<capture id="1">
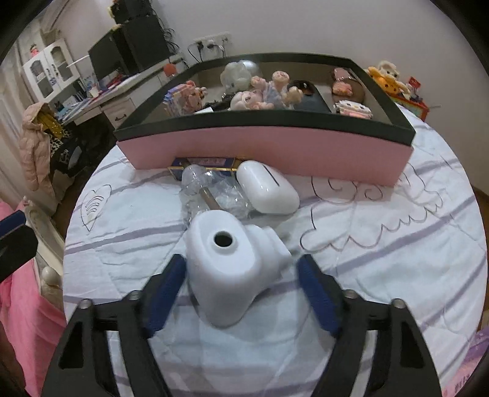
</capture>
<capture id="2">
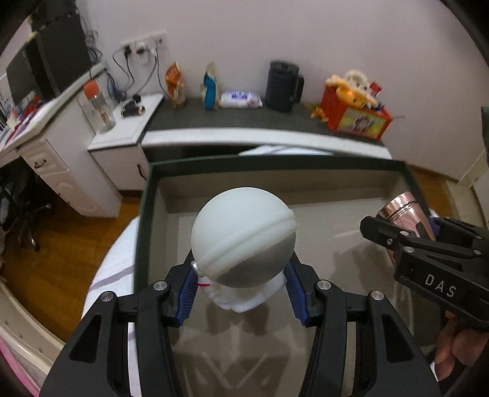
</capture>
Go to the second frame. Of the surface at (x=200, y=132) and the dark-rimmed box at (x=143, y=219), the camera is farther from the surface at (x=200, y=132).
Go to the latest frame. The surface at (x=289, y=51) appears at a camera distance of 0.639 metres.
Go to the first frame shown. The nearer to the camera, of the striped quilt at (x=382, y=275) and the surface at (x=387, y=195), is the striped quilt at (x=382, y=275).
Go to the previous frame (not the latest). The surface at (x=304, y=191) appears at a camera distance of 0.142 metres.
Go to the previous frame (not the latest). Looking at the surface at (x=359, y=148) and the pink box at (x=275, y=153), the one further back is the pink box at (x=275, y=153).
